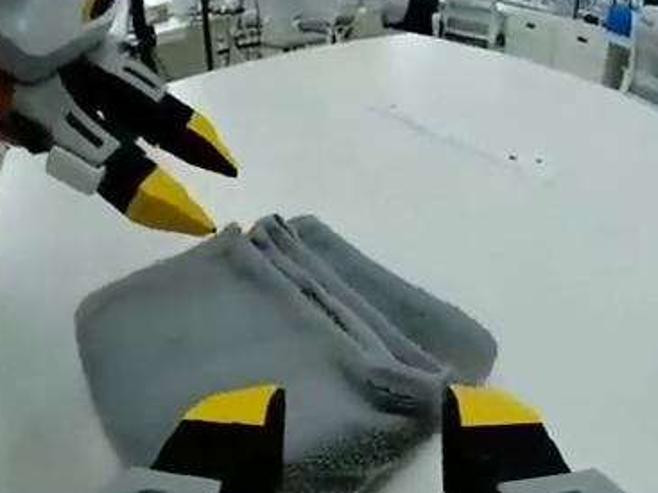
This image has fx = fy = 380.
Work out how far the spot at (x=612, y=380) is from the camera's viewpoint.
(A) 17.9 cm
(B) 134.6 cm
(C) 35.0 cm
(D) 68.7 cm
(A)
How far from the camera would you say the spot at (x=235, y=366) is?
(A) 18.2 cm
(B) 10.2 cm
(A)
What distance is the spot at (x=549, y=346) from the camera at?
(A) 20.8 cm
(B) 75.8 cm
(C) 39.7 cm
(D) 10.9 cm
(A)
camera to the spot at (x=294, y=199) distance pls
(A) 83.4 cm
(B) 54.0 cm
(C) 34.9 cm
(C)
From where this photo was taken, how far away is the spot at (x=592, y=339)?
(A) 20.5 cm
(B) 11.5 cm
(A)
From this vantage point, how far off is the spot at (x=228, y=282)?
(A) 22.6 cm
(B) 16.1 cm
(A)
Need depth of the spot at (x=346, y=276) from the camera.
(A) 37.4 cm
(B) 23.4 cm
(C) 59.6 cm
(D) 14.7 cm
(B)
